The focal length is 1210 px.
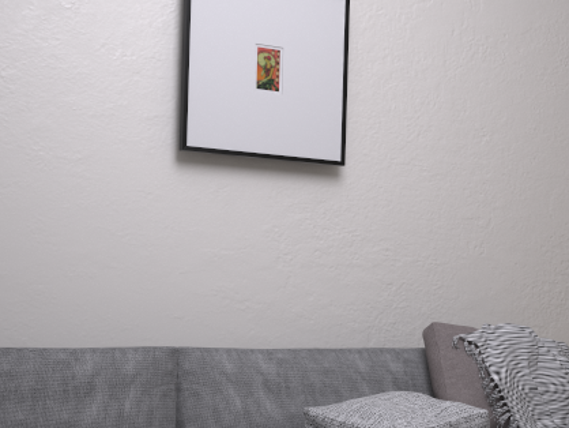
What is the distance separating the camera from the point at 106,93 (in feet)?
12.4

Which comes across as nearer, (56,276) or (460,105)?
(56,276)

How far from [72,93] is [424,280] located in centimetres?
137

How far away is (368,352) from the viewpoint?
3.82 meters

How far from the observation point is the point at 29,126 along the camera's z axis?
12.1 feet

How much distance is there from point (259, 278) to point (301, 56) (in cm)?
74

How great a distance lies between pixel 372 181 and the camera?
4.19 metres

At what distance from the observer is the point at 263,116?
394 cm

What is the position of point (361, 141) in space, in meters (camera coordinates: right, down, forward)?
(0.27, -0.25, 4.18)

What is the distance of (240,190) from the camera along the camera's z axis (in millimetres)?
3966

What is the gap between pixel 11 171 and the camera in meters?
3.65

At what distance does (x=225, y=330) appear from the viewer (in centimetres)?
392

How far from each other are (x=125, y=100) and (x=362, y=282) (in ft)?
3.31

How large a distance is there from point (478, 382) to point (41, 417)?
1.33 m

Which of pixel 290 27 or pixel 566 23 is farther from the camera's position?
pixel 566 23

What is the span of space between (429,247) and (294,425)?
3.29ft

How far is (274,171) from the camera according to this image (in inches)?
158

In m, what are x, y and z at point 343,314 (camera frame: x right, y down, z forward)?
(0.20, 0.34, 4.11)

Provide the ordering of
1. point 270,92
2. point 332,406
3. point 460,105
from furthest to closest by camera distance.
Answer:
1. point 460,105
2. point 270,92
3. point 332,406

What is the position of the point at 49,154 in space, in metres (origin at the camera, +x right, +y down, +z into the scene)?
(-0.69, -0.17, 3.70)

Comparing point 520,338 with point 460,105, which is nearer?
point 520,338

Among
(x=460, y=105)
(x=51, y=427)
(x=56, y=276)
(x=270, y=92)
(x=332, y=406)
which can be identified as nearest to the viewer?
(x=51, y=427)

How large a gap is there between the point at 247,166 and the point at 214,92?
0.27m
